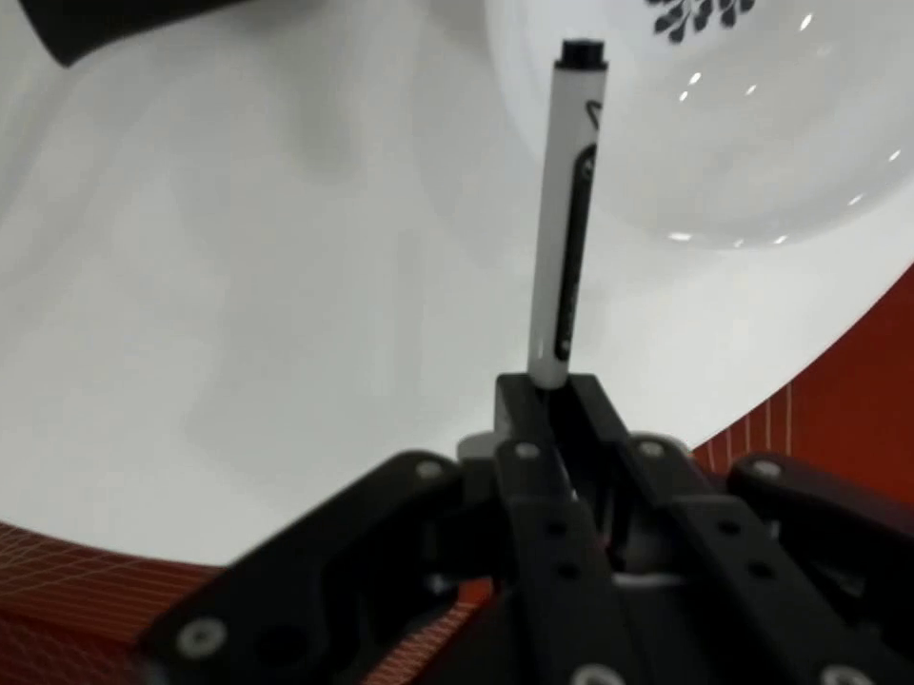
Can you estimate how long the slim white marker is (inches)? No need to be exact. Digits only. 3
